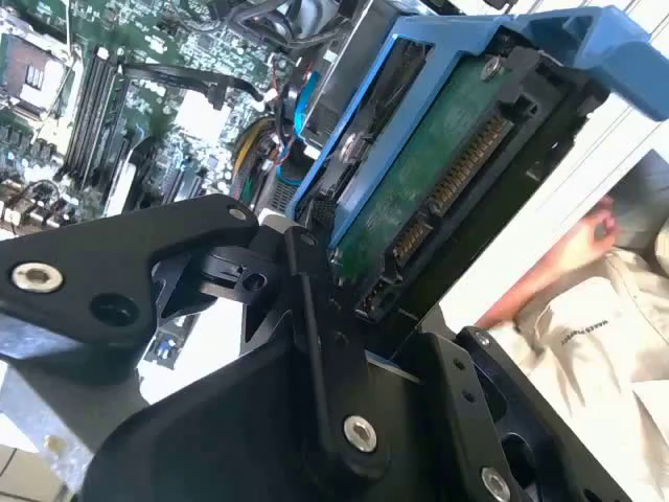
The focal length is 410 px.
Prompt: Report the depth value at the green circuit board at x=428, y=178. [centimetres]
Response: 10.9

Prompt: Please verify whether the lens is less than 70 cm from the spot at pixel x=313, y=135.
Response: Yes

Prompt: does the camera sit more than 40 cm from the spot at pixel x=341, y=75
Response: No

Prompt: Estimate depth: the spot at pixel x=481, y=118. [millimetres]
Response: 97

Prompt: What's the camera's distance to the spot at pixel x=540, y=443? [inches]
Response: 3.6

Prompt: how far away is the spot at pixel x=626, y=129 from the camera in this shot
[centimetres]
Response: 45.1

